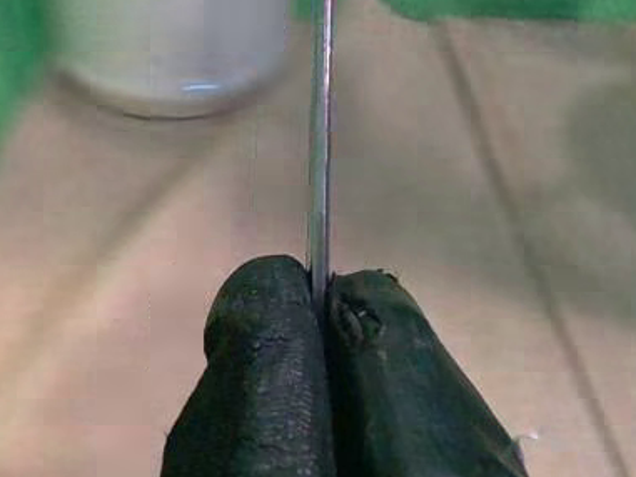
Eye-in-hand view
What's the z-distance of the spot at 189,215 from the camera?
A. 177.5 cm
B. 46.7 cm
C. 24.0 cm
D. 91.1 cm
C
Need depth of the spot at 621,262 from the camera.
A. 58.8 cm
B. 16.4 cm
C. 25.1 cm
D. 38.4 cm
C
For this image, determine the depth of the spot at 540,392.
A. 10.6 cm
B. 2.7 cm
C. 5.3 cm
D. 21.1 cm
D
Find the depth of the spot at 565,351.
A. 6.7 cm
B. 12.2 cm
C. 22.2 cm
C
How far is it from the spot at 565,351 over to the spot at 540,392? Report lengths in centimetres.
1.9 cm
Is the spot at 530,267 farther from the camera than the spot at 192,90?
A. Yes
B. No
B
Report the depth value at the spot at 471,230.
A. 41.7 cm
B. 25.3 cm
C. 15.4 cm
B
Between the spot at 530,267 and the spot at 189,215, how far is it?
A. 12.1 cm
B. 23.1 cm
A
